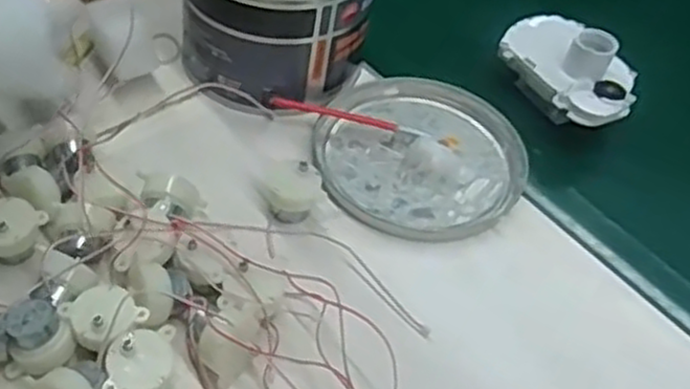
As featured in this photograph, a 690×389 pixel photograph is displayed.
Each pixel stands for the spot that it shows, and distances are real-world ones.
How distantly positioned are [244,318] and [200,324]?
2.2 cm

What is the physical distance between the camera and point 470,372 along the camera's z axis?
410 mm

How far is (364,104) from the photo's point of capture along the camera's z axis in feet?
1.74

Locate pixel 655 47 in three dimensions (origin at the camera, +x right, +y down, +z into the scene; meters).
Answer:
(0.354, -0.171, 0.947)

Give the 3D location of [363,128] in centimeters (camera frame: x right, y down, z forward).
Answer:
(1.1, -4.4, 51.4)

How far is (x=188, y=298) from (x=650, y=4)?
744 mm

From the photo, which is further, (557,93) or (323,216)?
(557,93)

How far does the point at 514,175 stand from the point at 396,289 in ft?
0.39

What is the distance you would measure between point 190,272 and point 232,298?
27 millimetres

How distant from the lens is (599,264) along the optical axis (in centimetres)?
46.5

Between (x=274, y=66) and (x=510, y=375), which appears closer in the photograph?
(x=510, y=375)

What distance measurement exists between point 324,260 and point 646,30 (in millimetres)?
663

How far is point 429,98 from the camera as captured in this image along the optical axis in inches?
21.34

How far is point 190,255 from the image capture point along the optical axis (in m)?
0.40

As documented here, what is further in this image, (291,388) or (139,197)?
(139,197)

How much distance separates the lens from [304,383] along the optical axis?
0.38 metres

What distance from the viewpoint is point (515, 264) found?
0.46 meters

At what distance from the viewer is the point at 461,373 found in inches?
16.08

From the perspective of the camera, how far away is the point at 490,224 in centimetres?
47.7

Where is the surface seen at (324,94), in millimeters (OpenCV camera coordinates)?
(-15, -67, 521)

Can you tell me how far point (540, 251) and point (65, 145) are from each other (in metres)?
0.28

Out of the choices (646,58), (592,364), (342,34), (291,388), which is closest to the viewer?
(291,388)

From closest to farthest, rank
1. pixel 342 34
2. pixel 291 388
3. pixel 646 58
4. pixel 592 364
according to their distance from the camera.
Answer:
pixel 291 388
pixel 592 364
pixel 342 34
pixel 646 58
